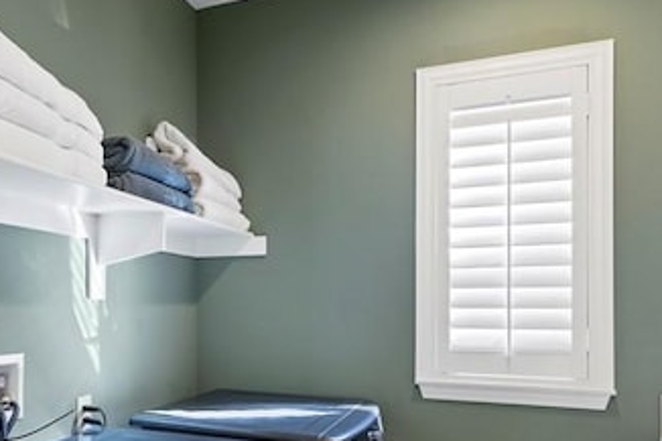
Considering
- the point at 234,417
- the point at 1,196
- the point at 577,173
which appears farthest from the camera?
the point at 577,173

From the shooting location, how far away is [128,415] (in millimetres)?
1763

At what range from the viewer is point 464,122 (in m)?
2.17

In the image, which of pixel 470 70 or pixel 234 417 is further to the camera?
pixel 470 70

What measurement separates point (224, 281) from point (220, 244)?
173mm

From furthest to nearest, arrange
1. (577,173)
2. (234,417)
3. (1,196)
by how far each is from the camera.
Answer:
(577,173)
(234,417)
(1,196)

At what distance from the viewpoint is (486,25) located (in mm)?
2224

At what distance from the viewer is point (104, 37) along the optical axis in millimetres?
1848

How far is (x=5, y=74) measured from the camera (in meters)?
1.00

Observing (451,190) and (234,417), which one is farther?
(451,190)

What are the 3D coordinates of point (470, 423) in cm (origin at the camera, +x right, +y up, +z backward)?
(48, -73, -203)

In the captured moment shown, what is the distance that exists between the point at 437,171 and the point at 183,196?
95 centimetres

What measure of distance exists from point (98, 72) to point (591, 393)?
1.90 m

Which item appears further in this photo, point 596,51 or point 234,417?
point 596,51

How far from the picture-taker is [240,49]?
8.15ft

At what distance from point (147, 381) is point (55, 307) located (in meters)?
0.55

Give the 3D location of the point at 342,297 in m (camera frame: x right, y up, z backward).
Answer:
(0.03, -0.31, -2.21)

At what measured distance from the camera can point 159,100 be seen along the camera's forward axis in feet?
7.13

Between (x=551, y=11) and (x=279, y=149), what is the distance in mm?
1049

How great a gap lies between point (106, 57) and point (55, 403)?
111cm

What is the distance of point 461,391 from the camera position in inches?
80.3

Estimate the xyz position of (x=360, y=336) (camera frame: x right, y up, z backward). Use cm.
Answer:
(10, -45, -216)

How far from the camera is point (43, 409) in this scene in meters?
1.38
